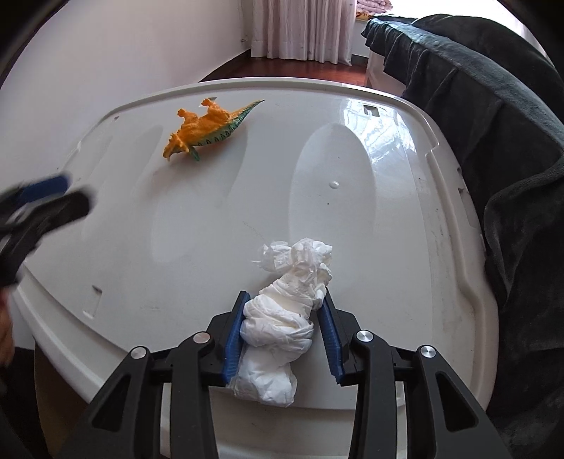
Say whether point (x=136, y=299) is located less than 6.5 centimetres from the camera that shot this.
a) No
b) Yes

a) No

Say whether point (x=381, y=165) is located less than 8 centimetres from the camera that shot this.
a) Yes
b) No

b) No

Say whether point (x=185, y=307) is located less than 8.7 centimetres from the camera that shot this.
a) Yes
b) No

b) No

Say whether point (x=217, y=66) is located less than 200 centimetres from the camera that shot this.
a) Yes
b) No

a) Yes

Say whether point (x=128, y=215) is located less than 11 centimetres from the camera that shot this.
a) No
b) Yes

a) No

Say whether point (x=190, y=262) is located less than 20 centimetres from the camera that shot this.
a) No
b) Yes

b) Yes

